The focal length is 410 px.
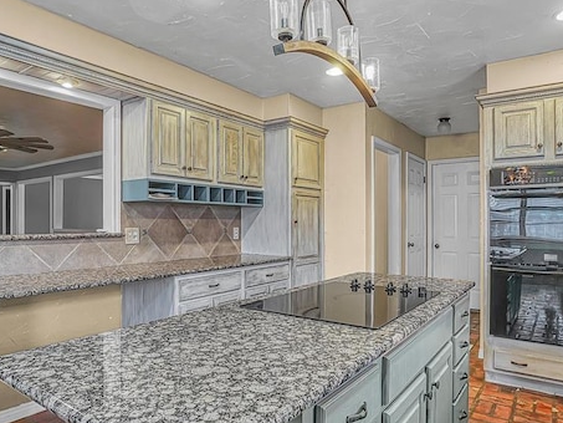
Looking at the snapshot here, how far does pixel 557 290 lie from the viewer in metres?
2.84

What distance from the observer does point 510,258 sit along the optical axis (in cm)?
303

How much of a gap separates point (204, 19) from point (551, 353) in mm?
3244

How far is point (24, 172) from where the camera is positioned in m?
2.96

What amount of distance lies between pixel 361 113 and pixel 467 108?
1.22 meters

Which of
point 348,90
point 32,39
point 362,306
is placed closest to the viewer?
point 362,306

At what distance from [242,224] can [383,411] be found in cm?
309

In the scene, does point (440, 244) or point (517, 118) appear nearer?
point (517, 118)

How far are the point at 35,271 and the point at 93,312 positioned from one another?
0.49m

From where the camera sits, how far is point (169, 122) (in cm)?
314

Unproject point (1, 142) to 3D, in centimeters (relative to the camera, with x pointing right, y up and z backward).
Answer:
(-197, 48, -290)

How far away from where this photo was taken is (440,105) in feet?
14.1

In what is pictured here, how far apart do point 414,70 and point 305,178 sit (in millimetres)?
1373

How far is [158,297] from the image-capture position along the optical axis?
9.49ft

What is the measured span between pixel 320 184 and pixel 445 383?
2.71 m

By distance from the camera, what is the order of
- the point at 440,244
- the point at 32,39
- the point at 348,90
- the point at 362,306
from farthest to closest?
the point at 440,244
the point at 348,90
the point at 32,39
the point at 362,306

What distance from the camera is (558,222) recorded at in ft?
9.35

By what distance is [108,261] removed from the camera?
2.98 meters

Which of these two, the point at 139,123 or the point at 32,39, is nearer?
the point at 32,39

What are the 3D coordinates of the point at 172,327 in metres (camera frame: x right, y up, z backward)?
(-0.36, -0.38, -1.34)

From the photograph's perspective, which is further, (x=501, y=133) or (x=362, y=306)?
(x=501, y=133)

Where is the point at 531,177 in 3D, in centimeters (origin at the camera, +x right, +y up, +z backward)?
(178, 24, -296)

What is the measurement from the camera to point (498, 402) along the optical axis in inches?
111
